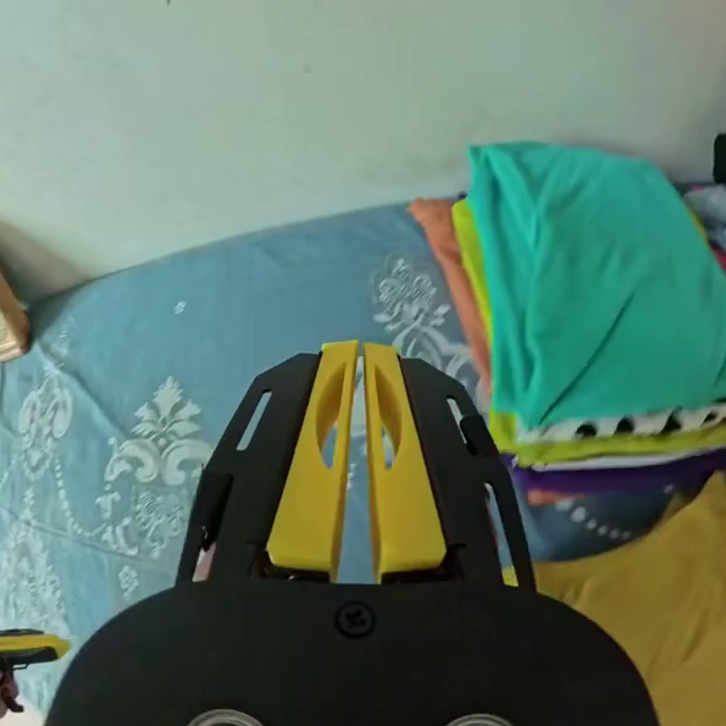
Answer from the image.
Q: Pixel column 572, row 452 nearer to the lens than pixel column 353, row 245? Write 1 for yes and 0 for no.
A: 1
Q: In this picture, how far from the camera is pixel column 101, row 526? Use centimetres.
A: approx. 48.5 cm
Q: Need depth of pixel column 384, row 303 from the camera. Use centimetres.
A: approx. 60.0 cm
Q: Find which of pixel column 151, row 508 and pixel column 303, row 162 lies farther from the camera.
A: pixel column 303, row 162
Q: Please estimate how far pixel column 303, row 162 lies from pixel column 384, row 303. Use centimetres.
A: approx. 36.0 cm
Q: Depth of pixel column 259, row 266 from the viewer? Use centimetres.
A: approx. 67.3 cm
Q: Tell me how far it is between pixel column 259, row 266 and pixel column 353, row 245. Use centimetres.
A: approx. 20.1 cm
Q: Tell me the distance between pixel column 101, row 526 and pixel column 151, row 508. Use centimetres.
A: approx. 13.9 cm
